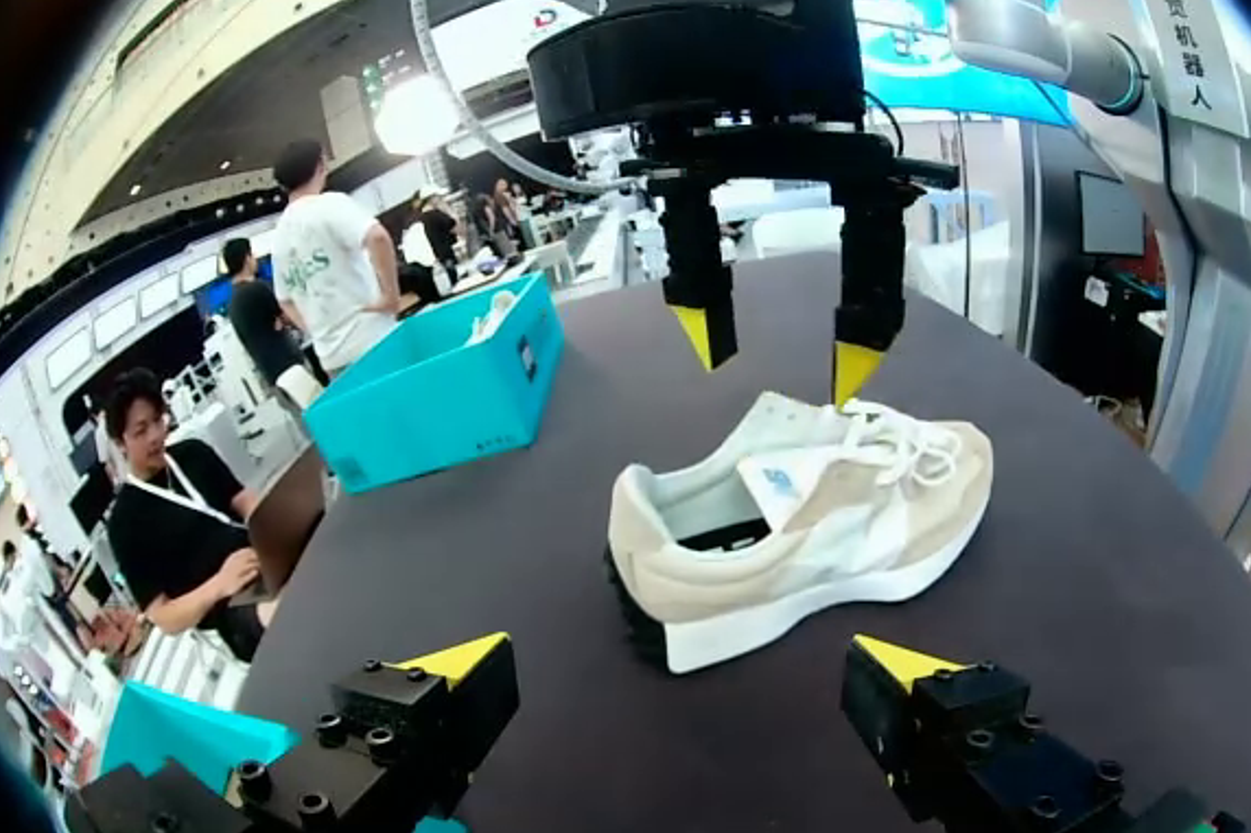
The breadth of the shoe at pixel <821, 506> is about 5.3 in.
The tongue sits 10.1 in from the camera.
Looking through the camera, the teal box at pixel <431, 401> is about 18.4 in away.
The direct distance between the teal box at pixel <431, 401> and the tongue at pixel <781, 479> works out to 16.1 in.
